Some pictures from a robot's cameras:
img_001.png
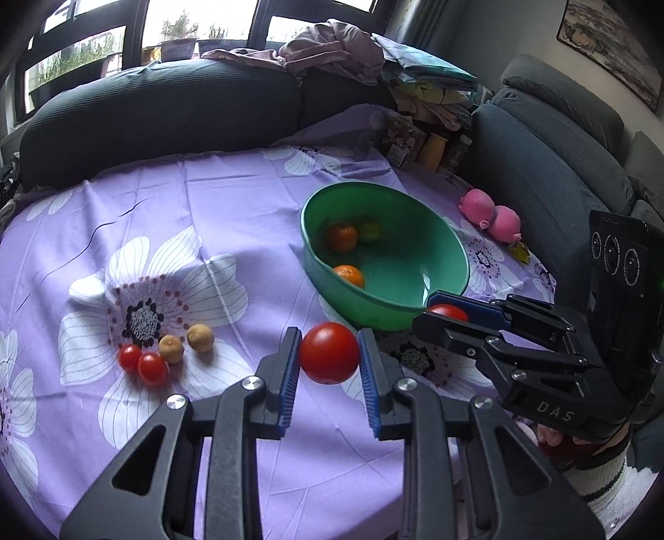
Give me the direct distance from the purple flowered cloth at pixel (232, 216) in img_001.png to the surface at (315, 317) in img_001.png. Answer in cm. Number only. 20.4
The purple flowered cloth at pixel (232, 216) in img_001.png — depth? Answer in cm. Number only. 33.9
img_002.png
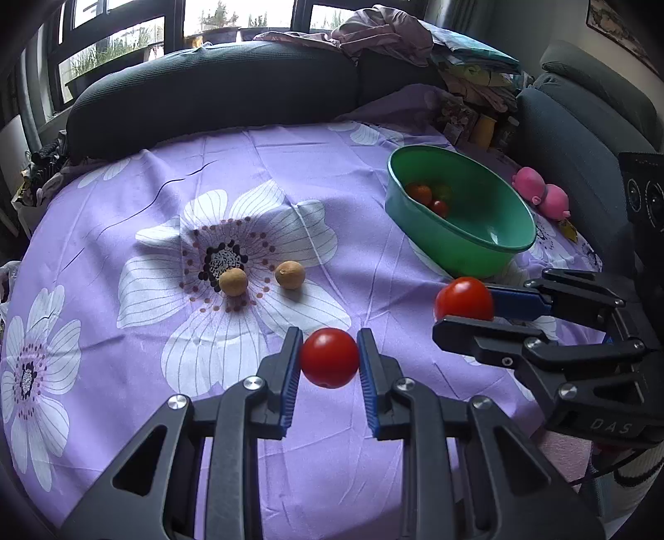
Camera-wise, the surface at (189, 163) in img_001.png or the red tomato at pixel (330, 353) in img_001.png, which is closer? red tomato at pixel (330, 353) in img_001.png
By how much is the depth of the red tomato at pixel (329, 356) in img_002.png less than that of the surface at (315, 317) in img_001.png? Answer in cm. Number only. 13.6
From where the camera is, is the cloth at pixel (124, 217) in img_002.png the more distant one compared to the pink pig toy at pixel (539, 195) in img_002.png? nope
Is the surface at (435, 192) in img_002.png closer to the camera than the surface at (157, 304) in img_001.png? nope
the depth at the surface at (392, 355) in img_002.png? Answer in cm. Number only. 19.4
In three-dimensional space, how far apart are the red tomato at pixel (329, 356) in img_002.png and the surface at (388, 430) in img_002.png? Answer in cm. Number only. 4.2
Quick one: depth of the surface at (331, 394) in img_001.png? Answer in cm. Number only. 20.3
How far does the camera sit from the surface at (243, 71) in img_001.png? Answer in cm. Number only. 41.5
